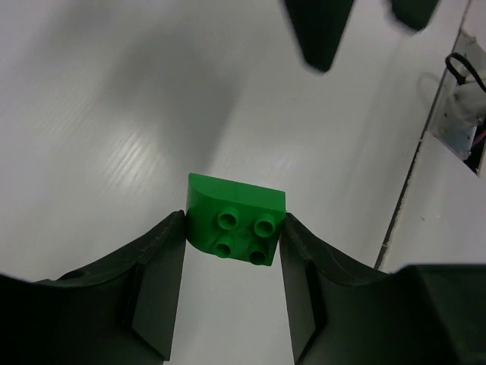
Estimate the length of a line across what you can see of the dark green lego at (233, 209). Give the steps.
Actual size ~ 3.5 cm
Edges: (224, 257), (239, 182)
Size in pixels = sqrt((239 - 224)**2 + (257 - 182)**2) = 76 px
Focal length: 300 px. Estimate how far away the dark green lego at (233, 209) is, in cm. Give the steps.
Distance from the camera = focal length * actual size / size in pixels = 300 * 3.5 / 76 = 13.8 cm
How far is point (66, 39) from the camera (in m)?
0.255
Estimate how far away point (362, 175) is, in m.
0.378
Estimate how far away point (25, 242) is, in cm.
23.2
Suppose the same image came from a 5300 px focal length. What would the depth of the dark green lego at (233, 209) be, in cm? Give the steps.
Distance from the camera = focal length * actual size / size in pixels = 5300 * 3.5 / 76 = 244.1 cm
